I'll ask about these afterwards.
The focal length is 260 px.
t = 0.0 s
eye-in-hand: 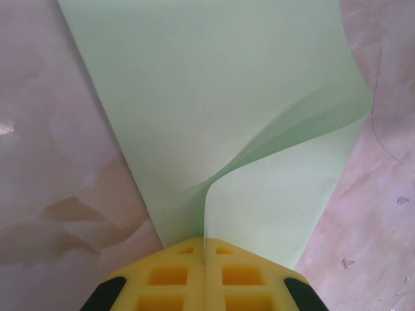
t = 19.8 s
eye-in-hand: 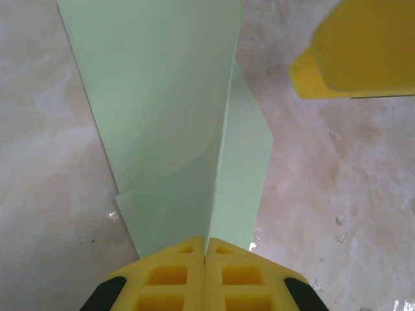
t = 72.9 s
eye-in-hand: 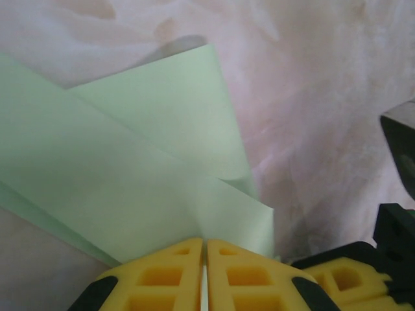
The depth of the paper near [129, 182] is 3 inches.
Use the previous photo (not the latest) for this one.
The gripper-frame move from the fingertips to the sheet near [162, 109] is 1 inch left, 1 inch up and 2 inches forward.
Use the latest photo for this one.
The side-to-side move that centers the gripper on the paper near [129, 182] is 1 inch left.
